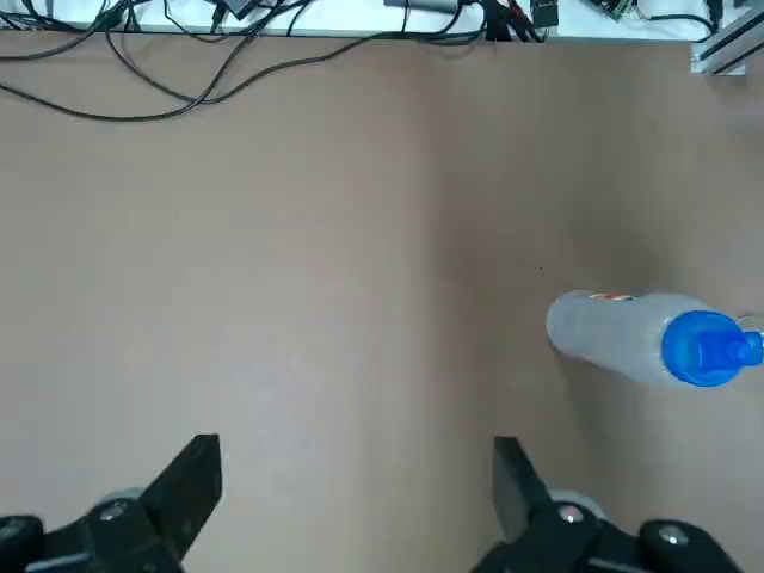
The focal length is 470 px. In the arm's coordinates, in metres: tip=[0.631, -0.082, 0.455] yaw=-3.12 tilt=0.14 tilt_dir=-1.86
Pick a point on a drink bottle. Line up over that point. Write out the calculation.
Drink bottle: pixel (652, 340)
Spot straight below the gripper: (369, 333)
Gap right in the picture ≈ 0.252 m
Gap up in the picture ≈ 0.007 m
Picture right, in the arm's axes = (cos(yaw), sin(yaw)) = (cos(-3.12), sin(-3.12)) = (-1.000, -0.022)
Picture up, in the arm's axes = (-sin(yaw), cos(yaw)) = (0.022, -1.000)
Move = gap right · picture right + gap up · picture up = 0.252 · (-1.000, -0.022) + 0.007 · (0.022, -1.000) = (-0.252, -0.013) m
Target = tip + move = (0.631, -0.082) + (-0.252, -0.013) = (0.379, -0.095) m
Length of the move = √((-0.252)² + (-0.013)²) = 0.252 m
Lined up before the move (within 0.02 m)? 0.252 ≥ 0.02, so no
